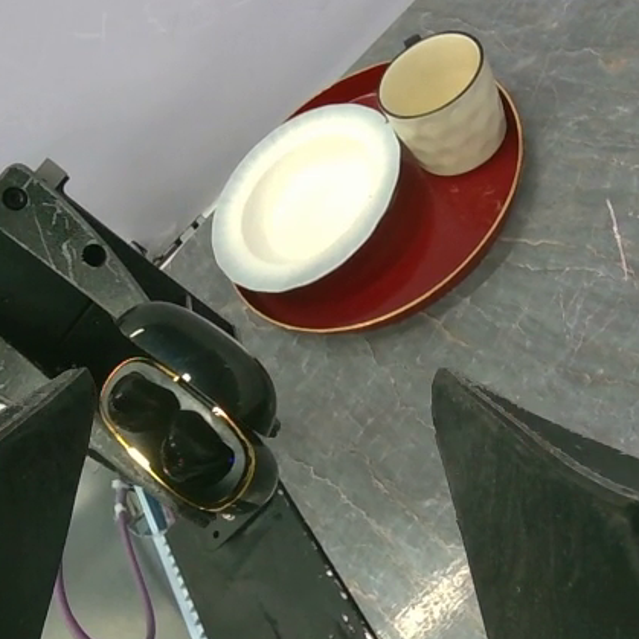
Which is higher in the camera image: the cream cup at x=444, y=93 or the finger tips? The cream cup at x=444, y=93.
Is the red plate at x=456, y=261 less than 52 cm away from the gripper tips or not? Yep.
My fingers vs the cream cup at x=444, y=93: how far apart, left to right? Right: 14.6 cm.
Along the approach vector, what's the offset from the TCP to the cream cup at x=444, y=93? Approximately 35.8 cm.
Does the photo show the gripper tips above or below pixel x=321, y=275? Below.
